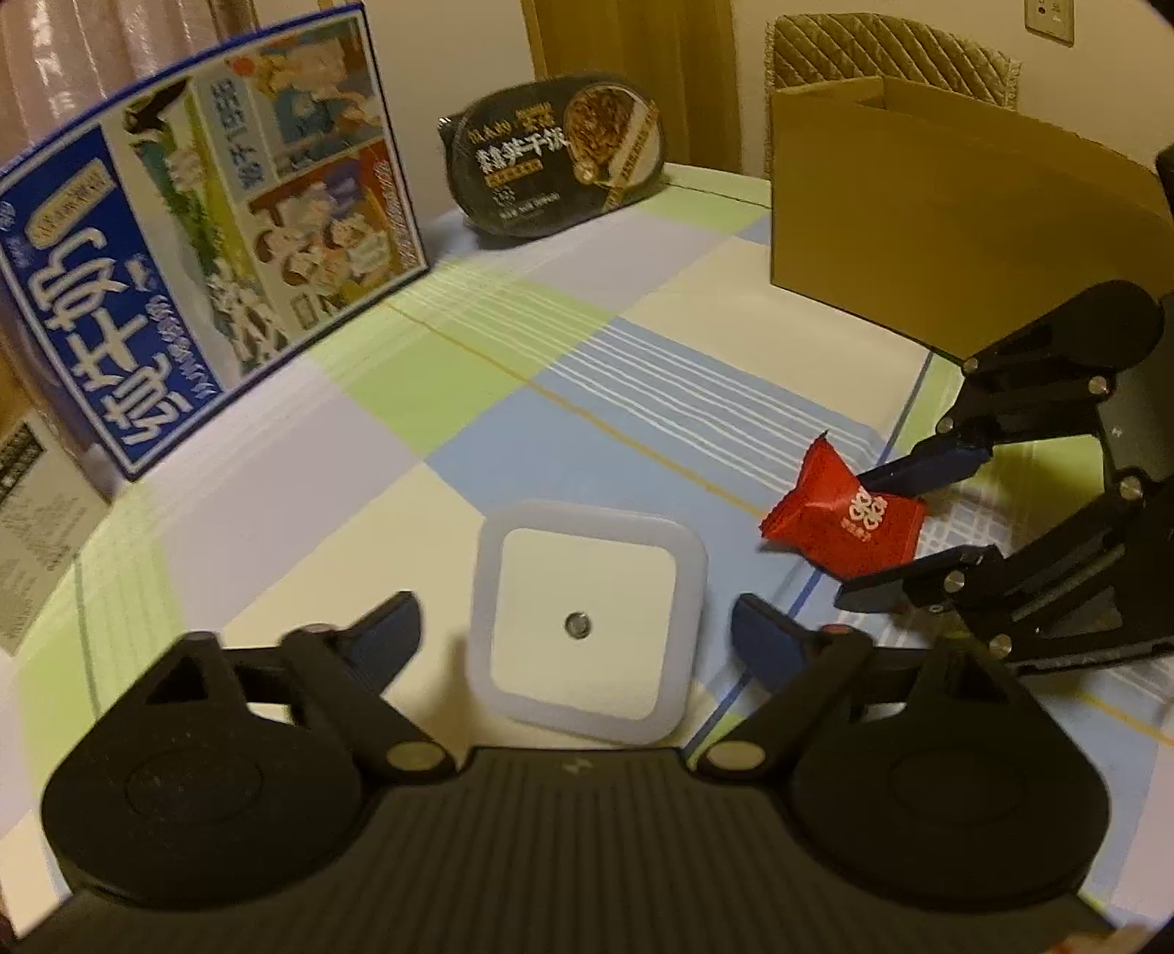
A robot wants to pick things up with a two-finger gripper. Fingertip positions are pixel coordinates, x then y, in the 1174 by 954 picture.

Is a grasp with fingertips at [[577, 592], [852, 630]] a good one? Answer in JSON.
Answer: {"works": false, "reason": "finger_hits_object"}

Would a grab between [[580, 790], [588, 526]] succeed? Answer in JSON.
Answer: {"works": false, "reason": "slips"}

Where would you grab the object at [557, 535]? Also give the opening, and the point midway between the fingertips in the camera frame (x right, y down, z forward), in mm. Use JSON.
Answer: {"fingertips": [[451, 616], [734, 666]], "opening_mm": 83, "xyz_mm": [2, 49, 146]}

